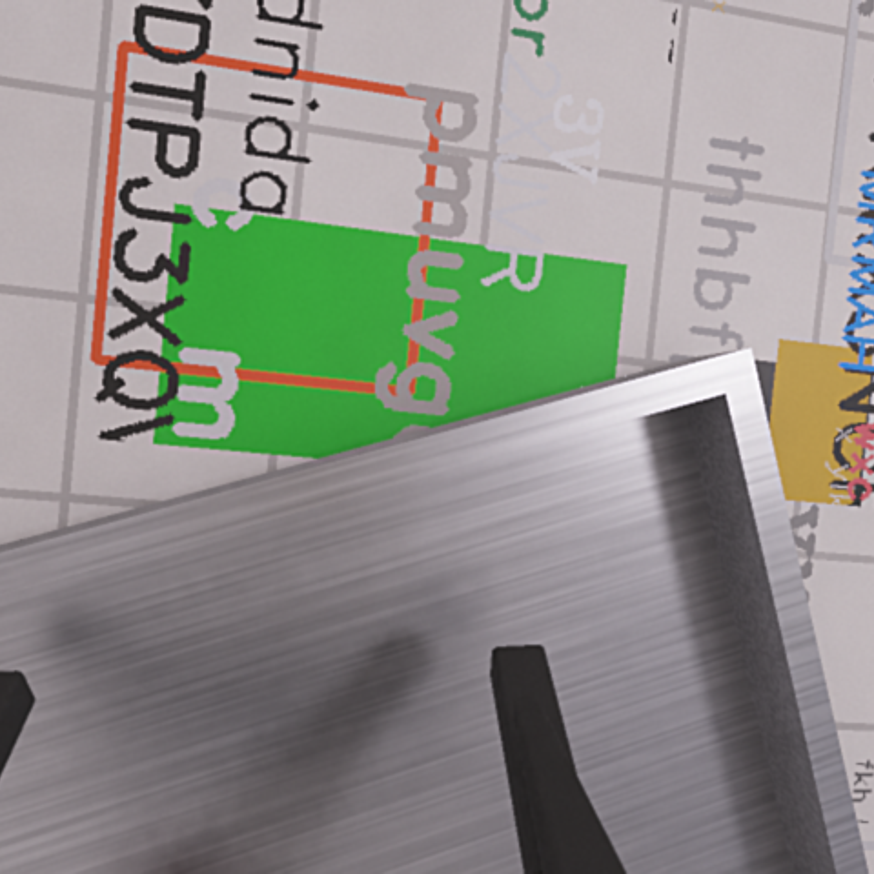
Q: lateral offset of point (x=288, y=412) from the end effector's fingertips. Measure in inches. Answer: Roughly 0.1 in to the right.
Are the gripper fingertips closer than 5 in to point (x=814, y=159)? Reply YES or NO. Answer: NO
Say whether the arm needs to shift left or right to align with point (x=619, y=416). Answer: Right, no doubt.
